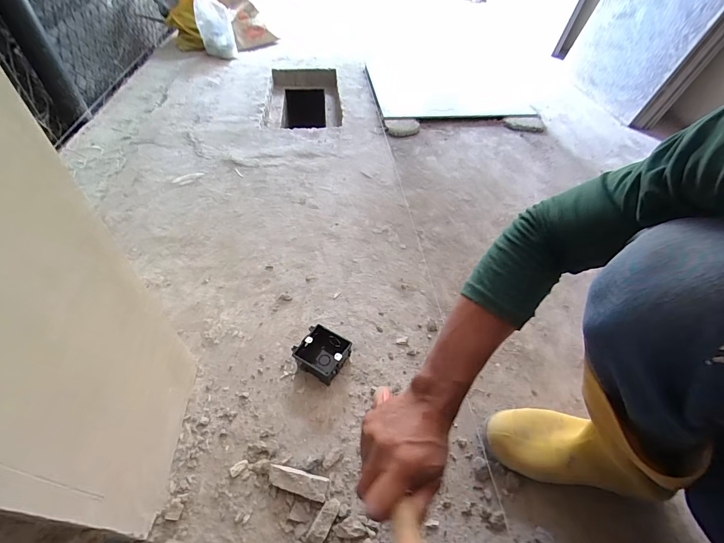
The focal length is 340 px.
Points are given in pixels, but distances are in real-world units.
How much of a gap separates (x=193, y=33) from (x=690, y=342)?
7.081 feet

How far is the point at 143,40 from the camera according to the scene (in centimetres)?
173.0

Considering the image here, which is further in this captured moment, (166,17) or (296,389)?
(166,17)

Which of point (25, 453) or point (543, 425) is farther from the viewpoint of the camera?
point (543, 425)

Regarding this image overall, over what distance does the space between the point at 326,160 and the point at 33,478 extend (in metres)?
0.98

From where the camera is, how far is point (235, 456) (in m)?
0.52

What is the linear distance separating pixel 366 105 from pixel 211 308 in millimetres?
1074

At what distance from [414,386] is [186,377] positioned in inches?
15.24

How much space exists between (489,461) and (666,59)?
1533 mm

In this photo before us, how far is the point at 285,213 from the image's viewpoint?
91.1 centimetres

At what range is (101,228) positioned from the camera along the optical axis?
0.36 metres

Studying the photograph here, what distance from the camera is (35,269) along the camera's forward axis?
28.5 cm

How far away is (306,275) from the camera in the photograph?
77.2cm

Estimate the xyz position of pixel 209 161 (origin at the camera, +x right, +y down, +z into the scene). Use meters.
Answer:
(-0.477, -0.343, 1.061)

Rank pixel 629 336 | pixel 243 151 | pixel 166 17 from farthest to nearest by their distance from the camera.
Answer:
pixel 166 17, pixel 243 151, pixel 629 336

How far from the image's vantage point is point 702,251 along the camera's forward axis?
0.682ft

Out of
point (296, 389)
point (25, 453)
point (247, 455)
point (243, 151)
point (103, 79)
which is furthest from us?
point (103, 79)

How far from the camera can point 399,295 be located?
740 mm

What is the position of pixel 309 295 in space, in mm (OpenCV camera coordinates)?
(-113, 52, 729)

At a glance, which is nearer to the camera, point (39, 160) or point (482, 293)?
point (39, 160)

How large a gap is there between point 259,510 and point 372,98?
1.44 m

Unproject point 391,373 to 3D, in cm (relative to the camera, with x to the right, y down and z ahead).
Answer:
(5.3, 18.5, 61.5)

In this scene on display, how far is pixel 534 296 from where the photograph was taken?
0.39 meters
